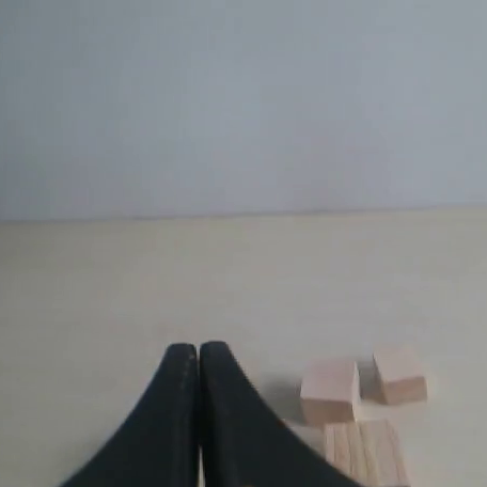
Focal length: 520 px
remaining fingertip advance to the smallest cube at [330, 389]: 0.32 metres
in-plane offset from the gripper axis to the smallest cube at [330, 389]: 0.14 metres to the right / 0.24 metres down
